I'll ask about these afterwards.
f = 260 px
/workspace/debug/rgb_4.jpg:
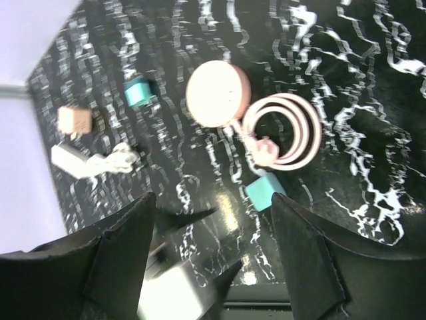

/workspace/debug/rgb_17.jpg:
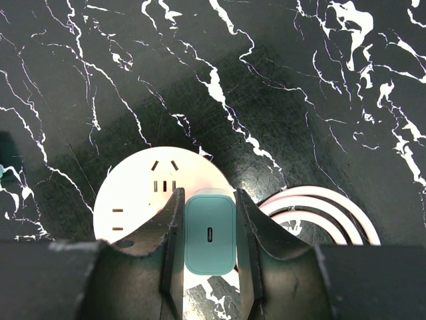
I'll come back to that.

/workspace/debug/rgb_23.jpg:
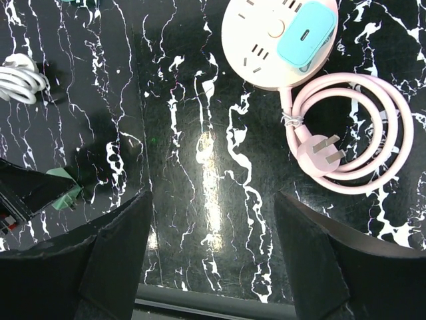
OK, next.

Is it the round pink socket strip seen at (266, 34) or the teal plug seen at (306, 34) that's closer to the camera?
the teal plug

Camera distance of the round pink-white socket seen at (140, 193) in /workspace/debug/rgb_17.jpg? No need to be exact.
18 centimeters

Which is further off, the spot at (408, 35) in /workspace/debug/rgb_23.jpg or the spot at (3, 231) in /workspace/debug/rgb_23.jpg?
the spot at (3, 231) in /workspace/debug/rgb_23.jpg

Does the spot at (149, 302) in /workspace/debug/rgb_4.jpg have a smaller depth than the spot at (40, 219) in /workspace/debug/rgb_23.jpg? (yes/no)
yes

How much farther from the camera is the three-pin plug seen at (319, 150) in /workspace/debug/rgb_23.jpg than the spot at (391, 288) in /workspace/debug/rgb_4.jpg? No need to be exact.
18 centimeters

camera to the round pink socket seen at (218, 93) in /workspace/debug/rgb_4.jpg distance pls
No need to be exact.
40 centimeters

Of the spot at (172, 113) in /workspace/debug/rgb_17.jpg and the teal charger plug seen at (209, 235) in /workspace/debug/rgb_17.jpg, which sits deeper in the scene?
the spot at (172, 113) in /workspace/debug/rgb_17.jpg

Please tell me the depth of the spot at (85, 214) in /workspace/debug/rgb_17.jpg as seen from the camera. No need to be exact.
21 centimeters

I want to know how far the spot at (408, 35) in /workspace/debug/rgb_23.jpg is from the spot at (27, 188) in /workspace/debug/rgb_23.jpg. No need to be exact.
41 centimeters

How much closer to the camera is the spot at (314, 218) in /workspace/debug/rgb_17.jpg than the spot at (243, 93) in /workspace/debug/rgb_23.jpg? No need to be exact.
7 centimeters

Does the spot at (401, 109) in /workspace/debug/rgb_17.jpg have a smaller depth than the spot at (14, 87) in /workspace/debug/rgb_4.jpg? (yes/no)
yes

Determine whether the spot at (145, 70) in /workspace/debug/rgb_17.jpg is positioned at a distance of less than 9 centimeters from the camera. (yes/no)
no

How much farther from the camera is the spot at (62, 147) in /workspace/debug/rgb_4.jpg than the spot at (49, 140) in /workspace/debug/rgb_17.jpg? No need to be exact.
50 centimeters

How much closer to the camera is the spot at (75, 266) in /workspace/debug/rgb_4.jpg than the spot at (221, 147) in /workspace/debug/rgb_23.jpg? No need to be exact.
23 centimeters

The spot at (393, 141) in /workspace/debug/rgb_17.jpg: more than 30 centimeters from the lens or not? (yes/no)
no

